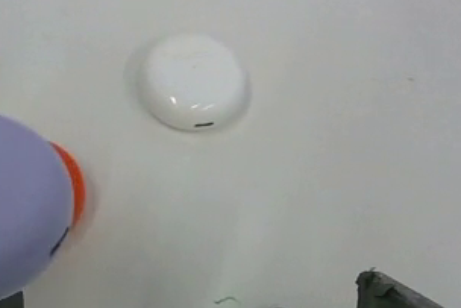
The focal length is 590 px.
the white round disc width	2 in.
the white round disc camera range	10 in.
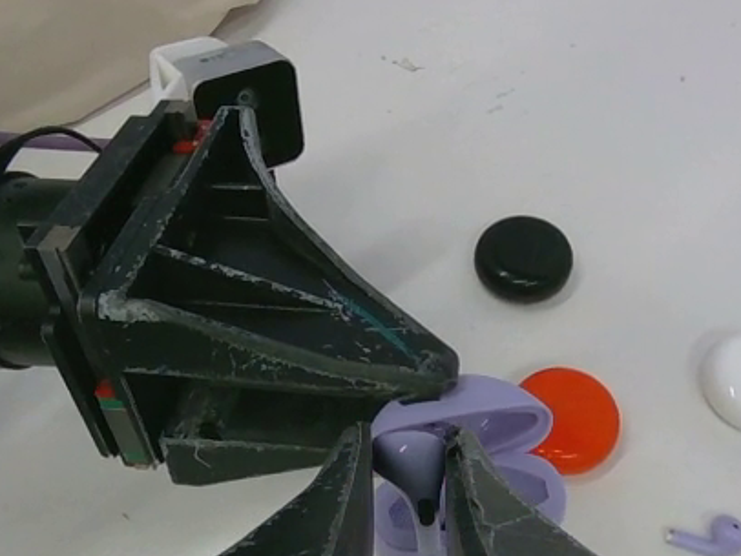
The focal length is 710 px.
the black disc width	2 in.
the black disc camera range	14 in.
